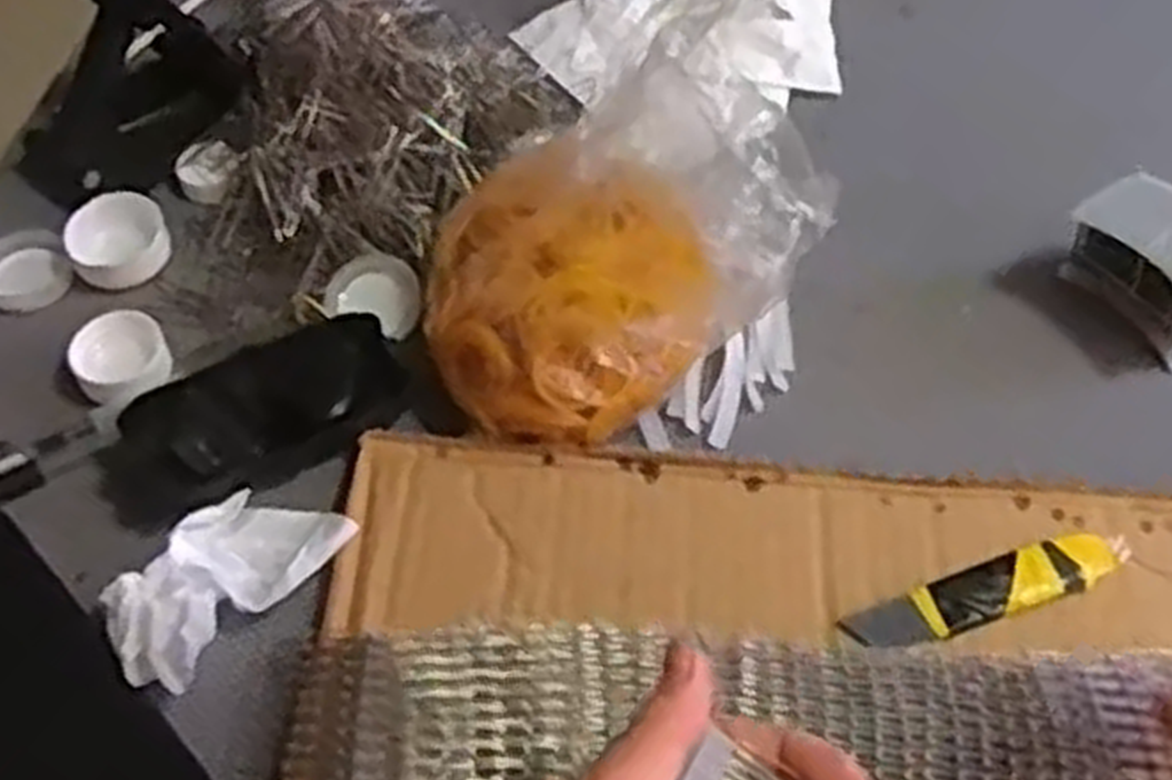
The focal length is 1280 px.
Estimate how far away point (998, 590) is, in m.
0.46
